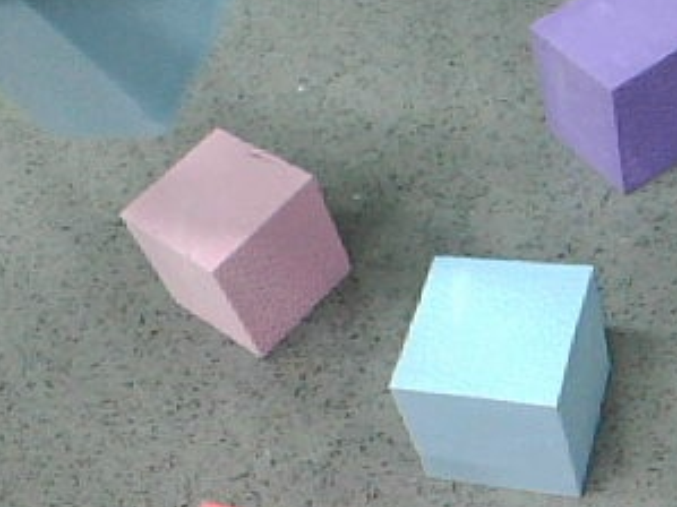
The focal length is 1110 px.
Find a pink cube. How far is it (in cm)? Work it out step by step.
Position in the image: (232, 227)
Edge pixels: (173, 167), (312, 307)
Span in pixels = sqrt((312 - 173)^2 + (307 - 167)^2) = 197 px
Physical span ≈ 8.3 cm
Depth = focal length * physical span / span in pixels = 1110 * 8.3 / 197 = 46.8 cm
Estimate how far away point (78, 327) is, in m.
0.520
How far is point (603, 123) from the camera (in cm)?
46.2
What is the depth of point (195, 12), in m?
0.352
